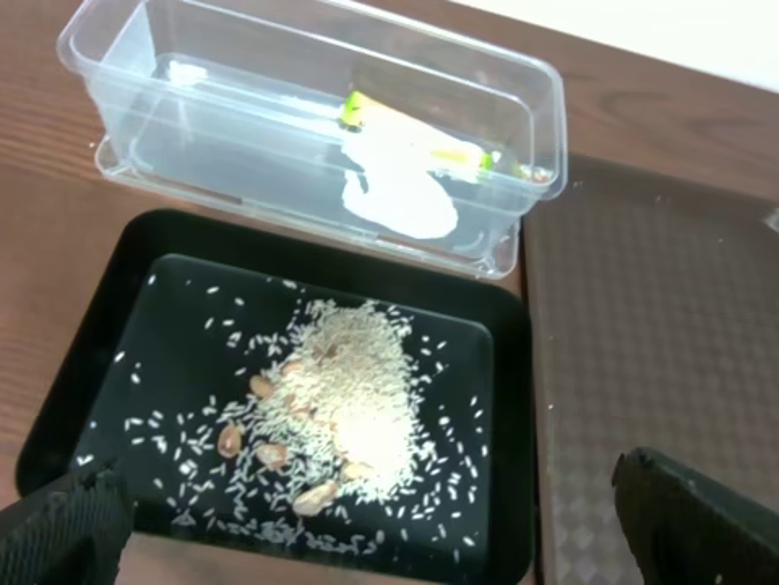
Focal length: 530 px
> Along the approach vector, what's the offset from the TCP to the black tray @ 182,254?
0.271 meters
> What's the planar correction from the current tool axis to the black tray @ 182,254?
left by 0.130 meters / down by 0.065 meters
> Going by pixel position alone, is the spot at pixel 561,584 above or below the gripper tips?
below
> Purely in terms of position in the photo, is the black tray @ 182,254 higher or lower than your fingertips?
higher
